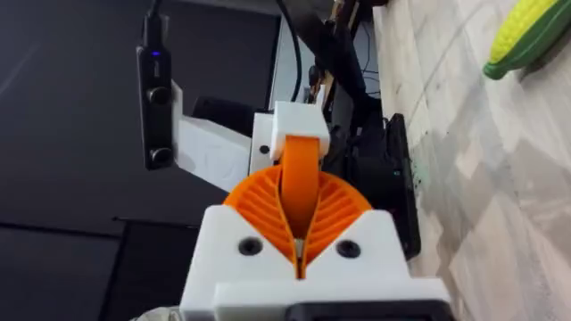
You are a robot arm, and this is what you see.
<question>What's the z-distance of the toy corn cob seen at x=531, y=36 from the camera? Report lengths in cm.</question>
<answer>Roughly 21.3 cm.</answer>
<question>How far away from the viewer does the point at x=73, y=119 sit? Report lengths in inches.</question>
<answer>About 104.5 in.</answer>
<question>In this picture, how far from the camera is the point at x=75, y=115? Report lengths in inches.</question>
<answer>105.2 in, roughly.</answer>
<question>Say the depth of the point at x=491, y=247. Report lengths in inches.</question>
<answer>Estimated at 10.2 in.</answer>
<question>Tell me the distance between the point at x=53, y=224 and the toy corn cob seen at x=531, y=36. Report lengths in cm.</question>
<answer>I'd say 282.2 cm.</answer>
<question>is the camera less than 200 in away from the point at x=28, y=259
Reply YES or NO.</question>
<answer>YES</answer>
